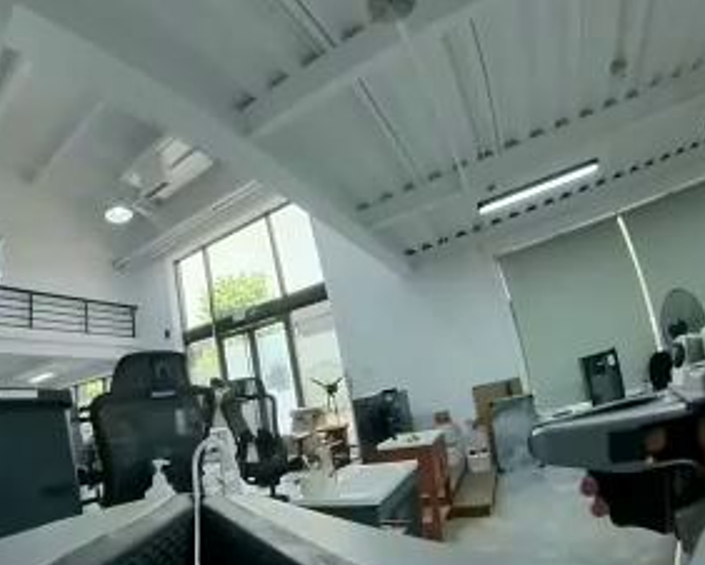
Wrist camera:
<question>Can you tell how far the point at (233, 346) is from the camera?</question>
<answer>Approximately 20.6 feet.</answer>
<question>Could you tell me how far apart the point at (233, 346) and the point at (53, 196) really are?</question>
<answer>Approximately 15.1 feet.</answer>
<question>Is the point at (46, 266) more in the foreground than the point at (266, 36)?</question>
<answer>No.</answer>
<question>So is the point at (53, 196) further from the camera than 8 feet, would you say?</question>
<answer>Yes.</answer>
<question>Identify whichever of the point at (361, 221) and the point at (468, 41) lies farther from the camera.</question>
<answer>The point at (361, 221).</answer>
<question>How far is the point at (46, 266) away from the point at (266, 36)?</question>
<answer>Approximately 20.1 feet.</answer>
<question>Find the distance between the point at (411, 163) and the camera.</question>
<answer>Approximately 11.6 feet.</answer>
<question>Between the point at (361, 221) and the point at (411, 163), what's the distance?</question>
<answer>Approximately 2.6 feet.</answer>
